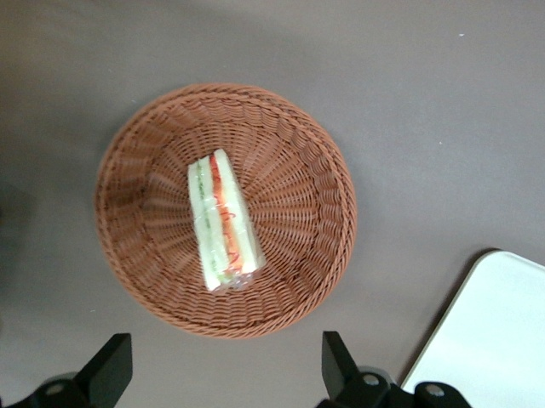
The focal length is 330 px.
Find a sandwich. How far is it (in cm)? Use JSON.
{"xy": [223, 222], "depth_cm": 32.5}
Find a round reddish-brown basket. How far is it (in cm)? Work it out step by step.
Location: (316, 256)
Edges: (133, 117), (319, 303)
Span in pixels = √((319 - 133)² + (303 - 117)²) = 263 px
Actual span ≈ 29.0 cm
Distance = focal length × actual span / span in pixels = 330 × 29.0 / 263 = 36.4 cm
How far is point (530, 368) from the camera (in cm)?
46.2
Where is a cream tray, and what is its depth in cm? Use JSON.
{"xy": [498, 340], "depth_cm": 45.3}
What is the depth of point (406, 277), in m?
0.436
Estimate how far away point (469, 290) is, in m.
0.436
